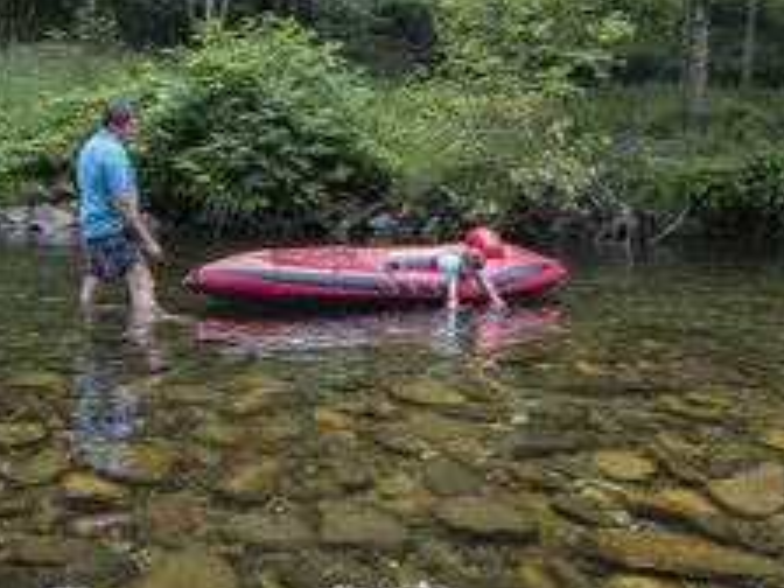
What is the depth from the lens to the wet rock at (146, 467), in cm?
414.3
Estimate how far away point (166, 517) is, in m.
3.621
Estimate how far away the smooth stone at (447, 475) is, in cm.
408.2
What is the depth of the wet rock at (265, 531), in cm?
352.3
